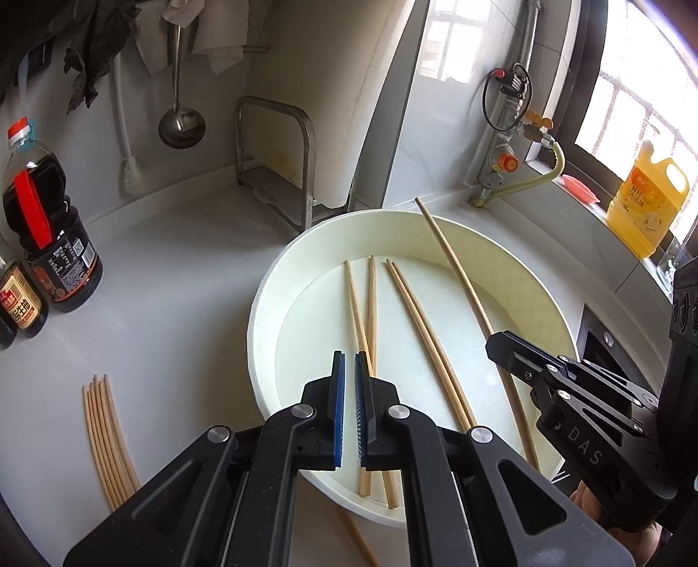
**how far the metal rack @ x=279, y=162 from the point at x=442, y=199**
The distance is about 271 mm.

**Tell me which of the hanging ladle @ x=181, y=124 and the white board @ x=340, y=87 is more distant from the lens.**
I'd go with the hanging ladle.

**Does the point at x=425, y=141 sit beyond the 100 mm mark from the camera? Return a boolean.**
true

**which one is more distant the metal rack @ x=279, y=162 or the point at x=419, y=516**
The metal rack @ x=279, y=162 is further away.

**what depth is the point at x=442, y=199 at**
The camera is 417 mm from the point at x=442, y=199.

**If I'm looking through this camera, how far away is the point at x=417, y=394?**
About 203 mm from the camera.

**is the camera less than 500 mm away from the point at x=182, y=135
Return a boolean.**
true

